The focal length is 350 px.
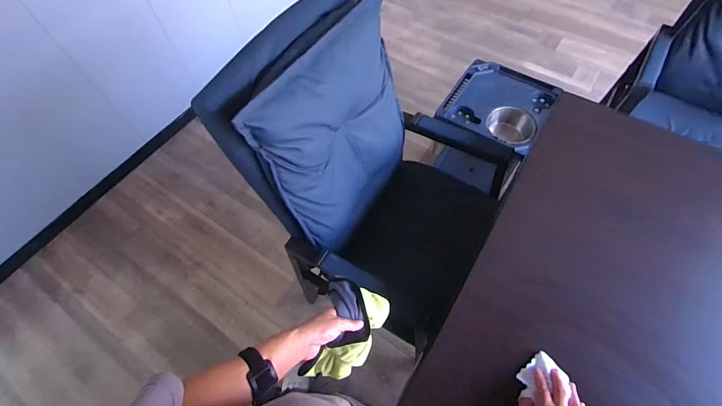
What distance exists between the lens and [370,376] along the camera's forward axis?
1.304 m

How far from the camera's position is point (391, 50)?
2.197m

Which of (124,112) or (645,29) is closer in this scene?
(124,112)

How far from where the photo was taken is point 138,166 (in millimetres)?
1880

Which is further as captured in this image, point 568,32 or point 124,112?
point 568,32

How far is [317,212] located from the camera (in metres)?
0.837

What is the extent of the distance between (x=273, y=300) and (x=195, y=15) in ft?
4.899

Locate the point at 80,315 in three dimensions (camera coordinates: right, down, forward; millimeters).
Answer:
(-1237, 496, 1532)

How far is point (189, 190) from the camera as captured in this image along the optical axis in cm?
178.4

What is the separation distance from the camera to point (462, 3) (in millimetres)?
2410

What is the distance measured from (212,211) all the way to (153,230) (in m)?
0.276

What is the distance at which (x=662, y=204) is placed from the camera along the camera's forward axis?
803 mm

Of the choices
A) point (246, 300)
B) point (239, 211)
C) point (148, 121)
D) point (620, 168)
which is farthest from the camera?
point (148, 121)

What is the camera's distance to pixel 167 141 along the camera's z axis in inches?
75.82

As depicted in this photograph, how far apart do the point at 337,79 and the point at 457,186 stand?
66.2cm

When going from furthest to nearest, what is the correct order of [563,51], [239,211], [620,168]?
[563,51]
[239,211]
[620,168]

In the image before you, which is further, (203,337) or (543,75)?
(543,75)

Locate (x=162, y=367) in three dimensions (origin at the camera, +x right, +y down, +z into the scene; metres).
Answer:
(-0.870, 0.720, 1.528)

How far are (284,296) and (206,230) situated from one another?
1.774 ft

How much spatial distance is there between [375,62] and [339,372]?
0.667 metres

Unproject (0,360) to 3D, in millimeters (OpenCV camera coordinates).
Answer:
(-1482, 647, 1432)

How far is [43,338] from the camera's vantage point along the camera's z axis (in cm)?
148.6

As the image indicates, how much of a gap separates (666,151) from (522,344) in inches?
21.89
